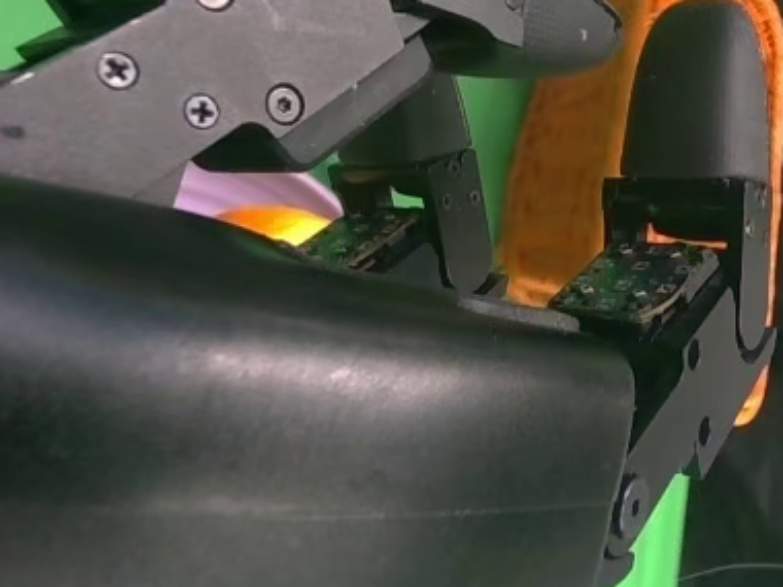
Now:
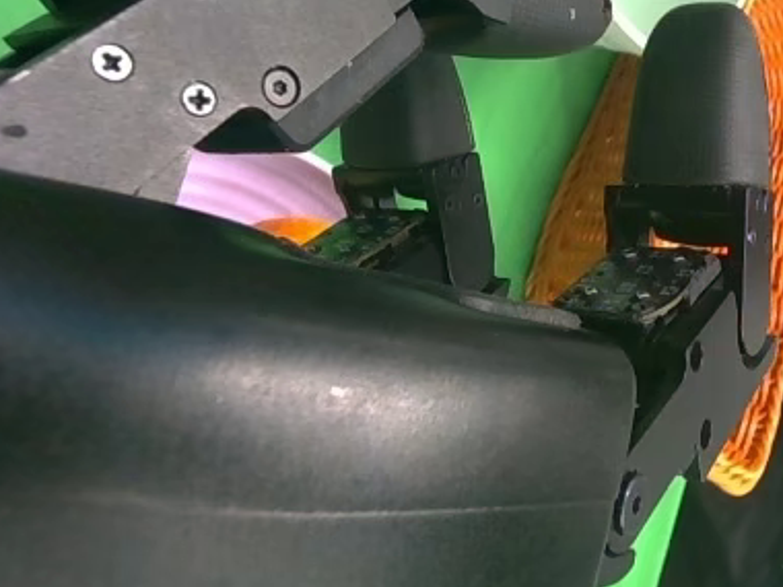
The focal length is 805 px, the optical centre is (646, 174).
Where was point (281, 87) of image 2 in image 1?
moved
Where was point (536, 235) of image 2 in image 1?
[501, 206]
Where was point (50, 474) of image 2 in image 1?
on the gripper
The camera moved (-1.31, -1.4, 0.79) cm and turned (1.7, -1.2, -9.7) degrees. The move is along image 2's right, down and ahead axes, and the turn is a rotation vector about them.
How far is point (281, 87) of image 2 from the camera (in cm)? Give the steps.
Same point in image 1: it moved, so can't triangulate
Depth by eye ≈ 9.5 cm
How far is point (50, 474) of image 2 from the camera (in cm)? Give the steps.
Same point in image 1: it moves with the camera, so can't triangulate
Depth by eye ≈ 5.4 cm
